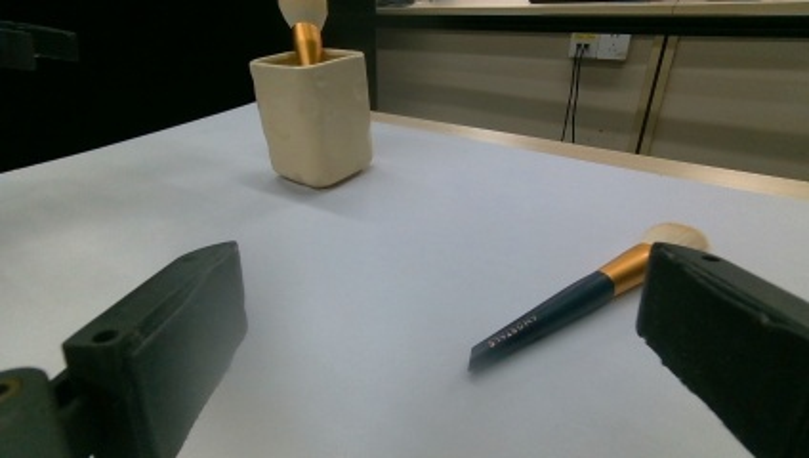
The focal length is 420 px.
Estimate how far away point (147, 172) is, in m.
0.440
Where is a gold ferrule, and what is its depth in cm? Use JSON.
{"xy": [624, 270], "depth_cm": 23.7}
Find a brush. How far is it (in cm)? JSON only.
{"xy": [590, 292], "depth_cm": 22.3}
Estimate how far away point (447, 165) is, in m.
0.415
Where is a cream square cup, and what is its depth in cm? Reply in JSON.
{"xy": [313, 102], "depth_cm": 33.6}
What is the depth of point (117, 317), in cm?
6.0
